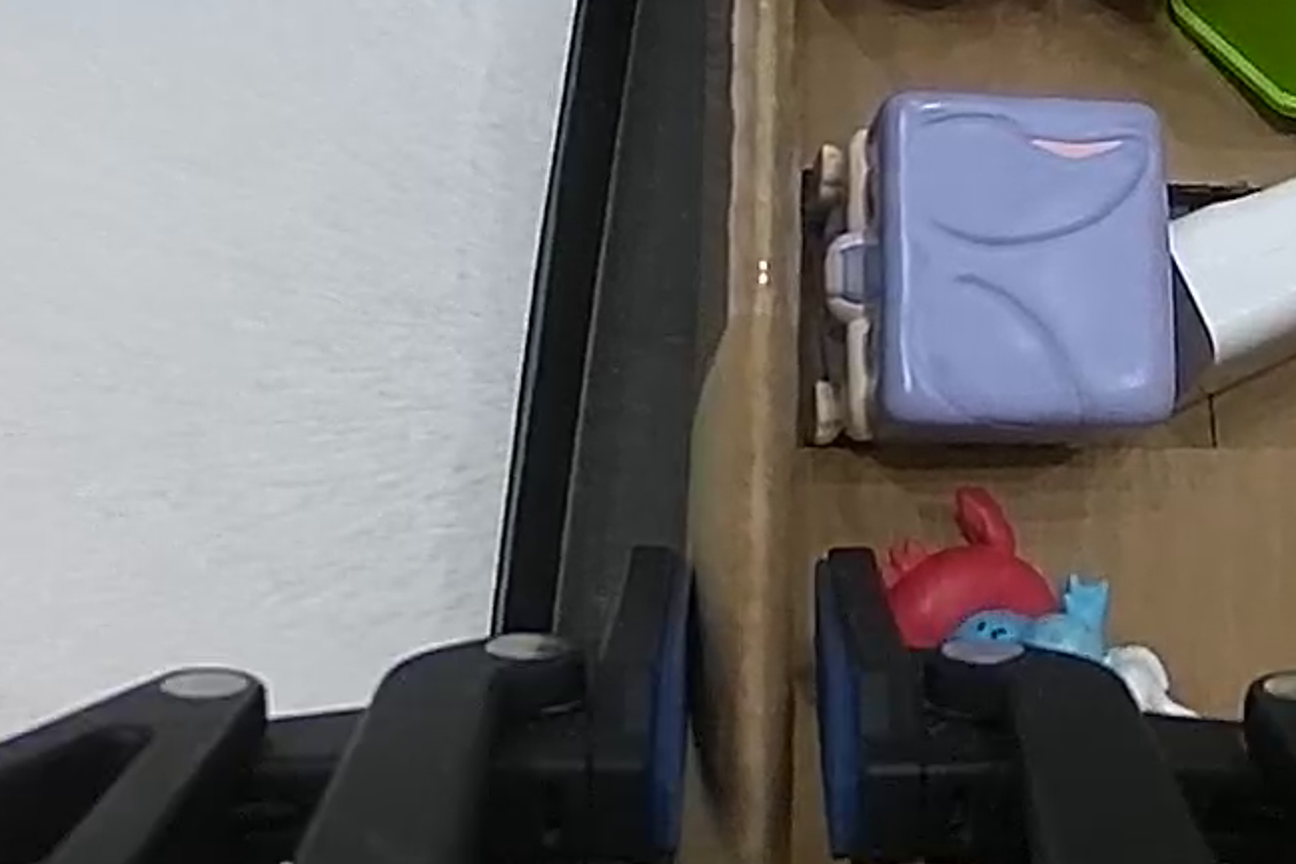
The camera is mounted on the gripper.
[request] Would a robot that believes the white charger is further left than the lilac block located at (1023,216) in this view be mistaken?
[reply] yes
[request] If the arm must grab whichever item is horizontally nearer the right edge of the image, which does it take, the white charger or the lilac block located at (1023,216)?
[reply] the white charger
